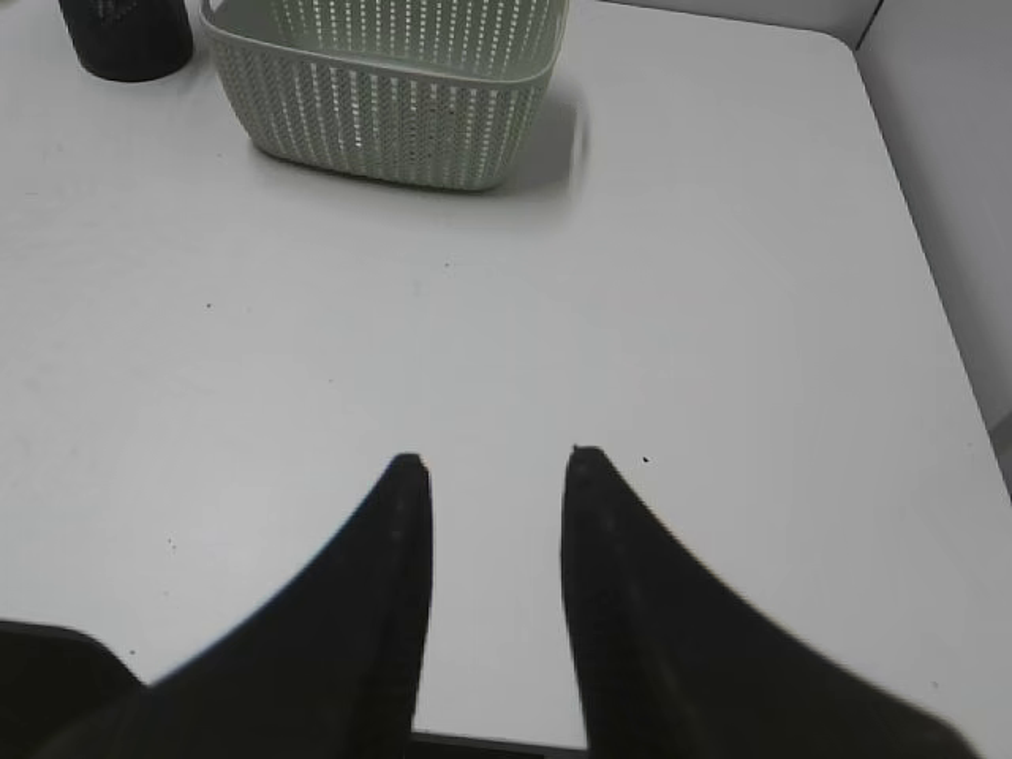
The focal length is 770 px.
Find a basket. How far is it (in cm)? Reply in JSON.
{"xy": [388, 103], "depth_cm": 42.9}
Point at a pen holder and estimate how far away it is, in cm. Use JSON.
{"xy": [128, 38], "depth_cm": 52.0}
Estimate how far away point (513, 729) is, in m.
0.310
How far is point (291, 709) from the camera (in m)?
0.061
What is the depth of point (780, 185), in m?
0.534
